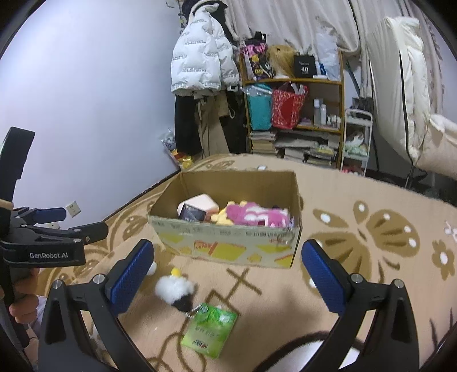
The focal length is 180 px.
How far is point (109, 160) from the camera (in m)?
1.004
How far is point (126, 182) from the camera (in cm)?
115.3
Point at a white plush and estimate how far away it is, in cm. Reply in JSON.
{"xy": [171, 288], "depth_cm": 22.2}
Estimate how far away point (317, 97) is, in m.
1.031
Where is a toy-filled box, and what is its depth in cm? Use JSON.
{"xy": [228, 246], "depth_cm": 26.4}
